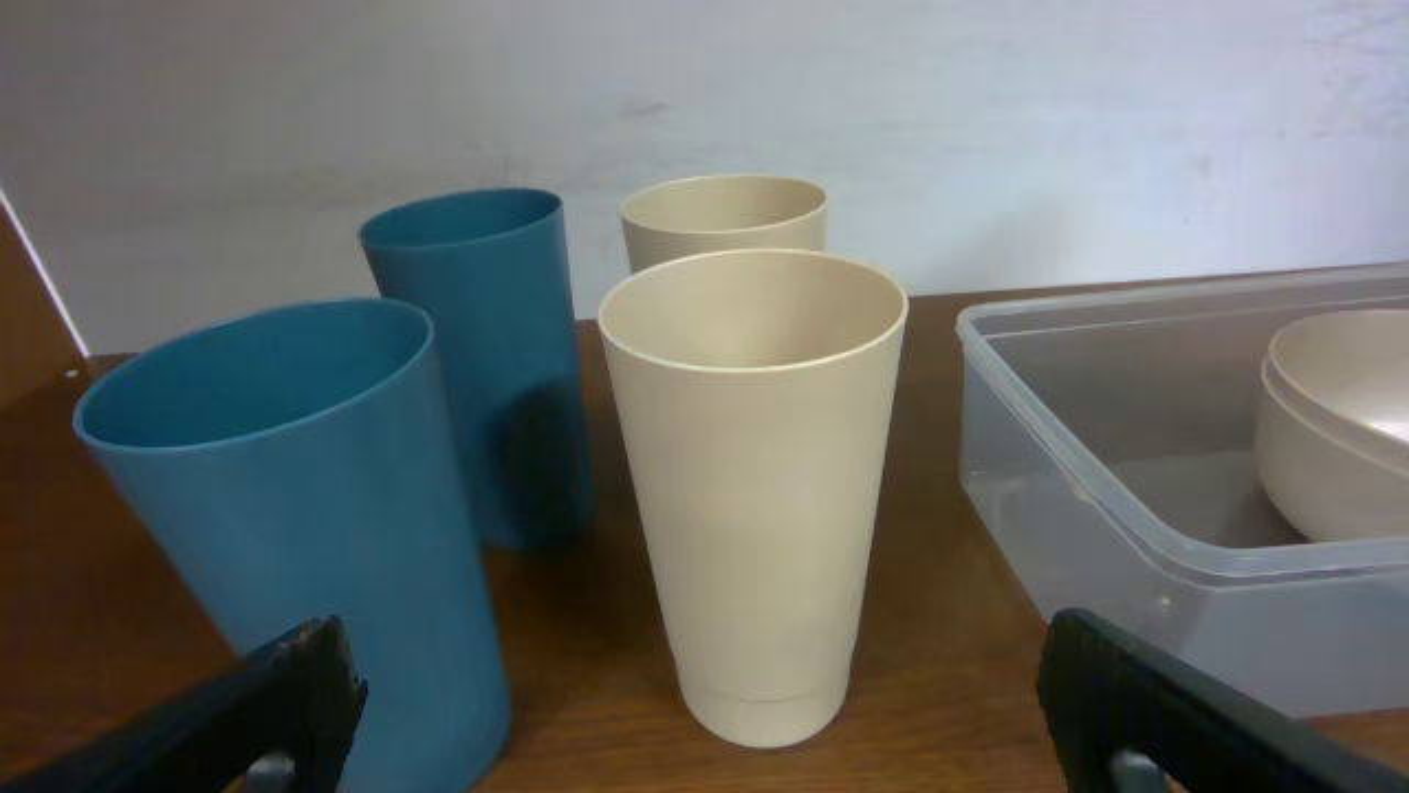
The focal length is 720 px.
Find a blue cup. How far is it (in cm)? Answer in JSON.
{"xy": [467, 250], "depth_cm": 28.2}
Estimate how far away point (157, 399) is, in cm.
20.4
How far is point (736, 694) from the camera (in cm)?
25.3
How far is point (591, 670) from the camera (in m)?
0.306
